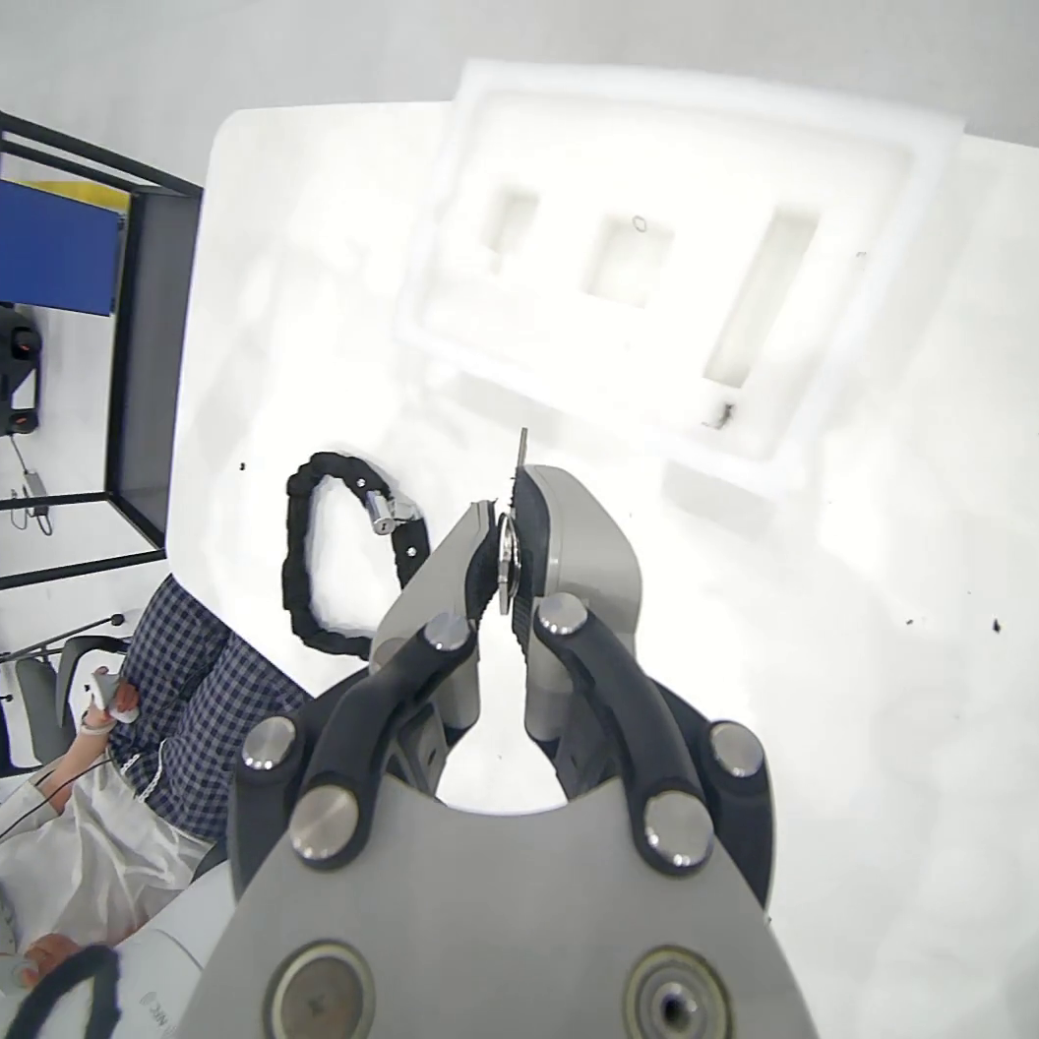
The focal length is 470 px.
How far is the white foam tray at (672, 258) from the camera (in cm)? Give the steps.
Actual size ≈ 20.7 cm
Edges: (591, 418), (722, 76)
Size in pixels = √((722 − 591)² + (418 − 76)²) = 366 px
Depth = focal length × actual size / size in pixels = 470 × 20.7 / 366 = 26.6 cm
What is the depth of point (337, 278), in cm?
44.7
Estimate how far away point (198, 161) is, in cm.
141.9
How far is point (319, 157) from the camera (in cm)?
43.9
